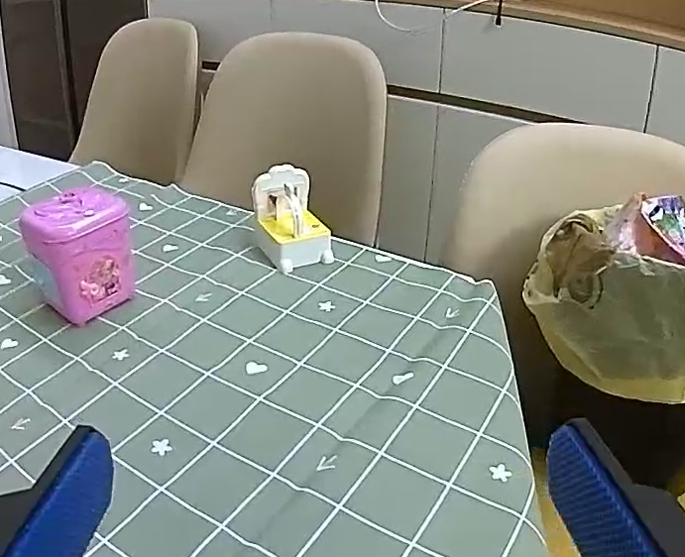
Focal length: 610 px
Point (145,300) lies at roughly 51.9 cm from the camera.
Seen from the camera, point (663,291) lies at a depth of 45.9 cm.
Along the camera's viewing axis, point (309,71) is 111.6 cm out.
The photo places point (376,327) at a depth of 49.6 cm.
The distance of point (373,136) from point (376,327) is about 64.5 cm.
Point (595,411) sits 54.7 cm from the camera.
The camera is separated from point (373,136) by 107.0 cm.
The depth of point (170,412) is 40.2 cm.
